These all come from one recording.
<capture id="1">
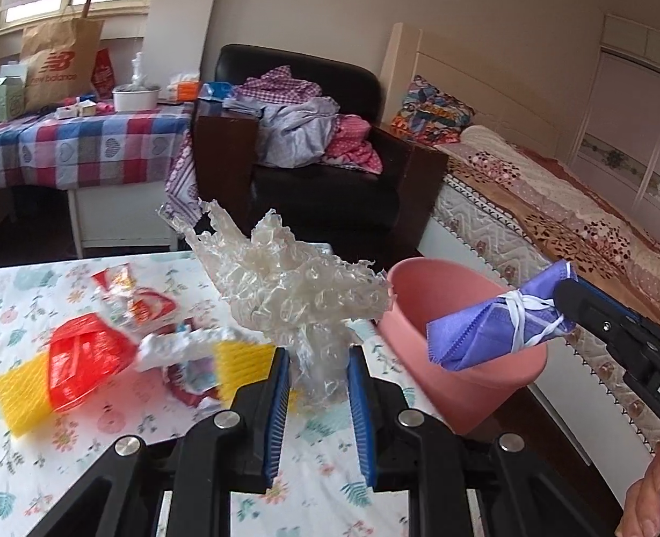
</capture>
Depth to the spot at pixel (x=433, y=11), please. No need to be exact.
It's 1410 millimeters away.

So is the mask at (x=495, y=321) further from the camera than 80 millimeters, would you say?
yes

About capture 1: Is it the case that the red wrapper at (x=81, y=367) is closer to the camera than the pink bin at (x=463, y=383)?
yes

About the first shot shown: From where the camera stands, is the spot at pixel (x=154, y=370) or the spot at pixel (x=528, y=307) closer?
the spot at pixel (x=528, y=307)

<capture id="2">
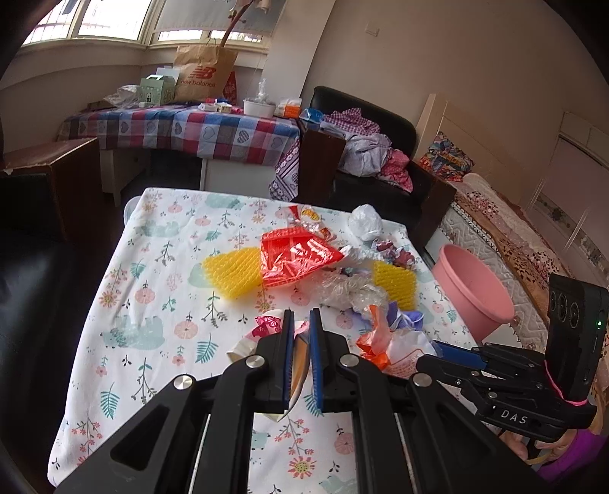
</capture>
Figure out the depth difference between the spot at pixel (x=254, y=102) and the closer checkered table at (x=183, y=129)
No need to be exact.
About 150 millimeters further away.

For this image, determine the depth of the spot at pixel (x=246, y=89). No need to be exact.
1289 millimeters, roughly.

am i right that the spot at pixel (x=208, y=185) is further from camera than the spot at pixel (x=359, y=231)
yes

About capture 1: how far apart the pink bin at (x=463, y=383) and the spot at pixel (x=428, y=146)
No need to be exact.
My estimate is 1080 millimeters.

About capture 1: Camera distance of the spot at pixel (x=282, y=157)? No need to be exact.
1043 millimeters.

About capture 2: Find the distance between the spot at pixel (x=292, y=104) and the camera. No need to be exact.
Around 1154 millimeters.

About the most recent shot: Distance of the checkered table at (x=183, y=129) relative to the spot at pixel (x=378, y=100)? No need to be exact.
I'd say 1340 millimeters.

